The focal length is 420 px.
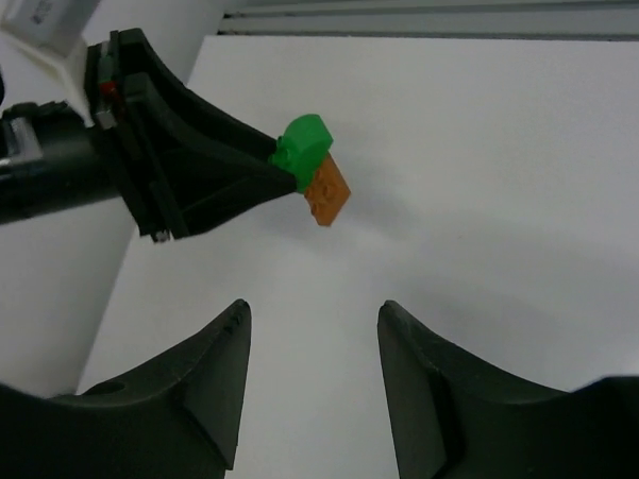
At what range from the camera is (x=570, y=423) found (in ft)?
0.134

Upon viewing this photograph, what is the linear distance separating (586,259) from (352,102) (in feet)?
0.931

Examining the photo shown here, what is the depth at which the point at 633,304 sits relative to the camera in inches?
11.10

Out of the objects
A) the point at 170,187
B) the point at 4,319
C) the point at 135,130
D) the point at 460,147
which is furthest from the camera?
the point at 4,319

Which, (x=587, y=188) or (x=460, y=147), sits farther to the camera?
(x=460, y=147)

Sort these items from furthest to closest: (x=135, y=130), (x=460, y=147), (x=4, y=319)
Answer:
(x=4, y=319)
(x=460, y=147)
(x=135, y=130)

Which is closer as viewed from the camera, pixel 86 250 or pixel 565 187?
pixel 565 187

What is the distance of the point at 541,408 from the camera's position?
0.137 feet

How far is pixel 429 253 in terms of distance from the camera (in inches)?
14.91

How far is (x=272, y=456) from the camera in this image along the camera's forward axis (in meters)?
0.437

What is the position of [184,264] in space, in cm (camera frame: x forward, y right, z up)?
(59.4, -19.2, -3.6)

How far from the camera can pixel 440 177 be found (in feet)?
1.267

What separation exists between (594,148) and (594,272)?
0.313 feet

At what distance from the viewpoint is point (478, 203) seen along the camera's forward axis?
0.360 m

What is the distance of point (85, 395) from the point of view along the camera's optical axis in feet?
0.225

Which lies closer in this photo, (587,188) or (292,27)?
(587,188)

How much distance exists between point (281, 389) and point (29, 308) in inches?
20.18

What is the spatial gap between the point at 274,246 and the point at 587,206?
0.316 m

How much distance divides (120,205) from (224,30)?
353 millimetres

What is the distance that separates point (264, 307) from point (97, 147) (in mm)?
310

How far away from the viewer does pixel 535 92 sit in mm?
351

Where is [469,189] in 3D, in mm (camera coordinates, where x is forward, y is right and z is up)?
(368, 132, 44)

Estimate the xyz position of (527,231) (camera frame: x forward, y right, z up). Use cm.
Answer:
(33.2, 16.7, 0.7)
